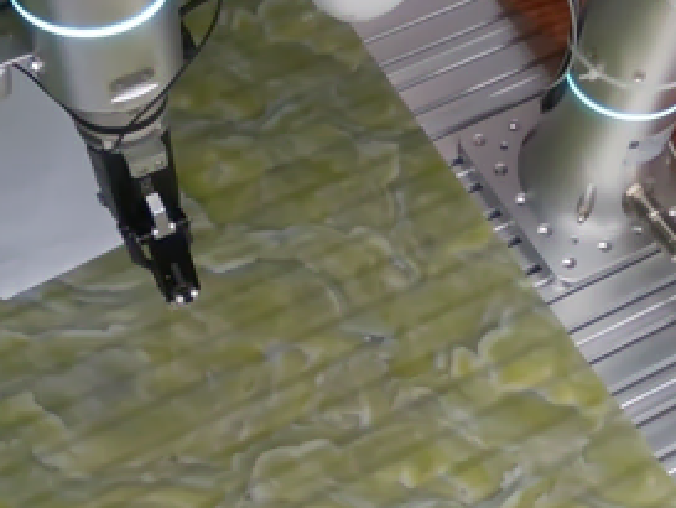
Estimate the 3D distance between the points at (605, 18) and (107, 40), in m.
0.504
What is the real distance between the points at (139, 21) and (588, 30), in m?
0.502
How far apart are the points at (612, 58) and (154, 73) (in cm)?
48.0
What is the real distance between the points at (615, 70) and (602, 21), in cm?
4.8
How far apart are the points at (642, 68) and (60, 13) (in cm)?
56.6
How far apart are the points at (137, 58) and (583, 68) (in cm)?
51.3
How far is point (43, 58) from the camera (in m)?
0.706
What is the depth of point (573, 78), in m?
1.091
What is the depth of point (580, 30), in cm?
105.3
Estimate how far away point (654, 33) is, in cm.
98.4
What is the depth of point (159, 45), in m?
0.712
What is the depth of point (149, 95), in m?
0.736
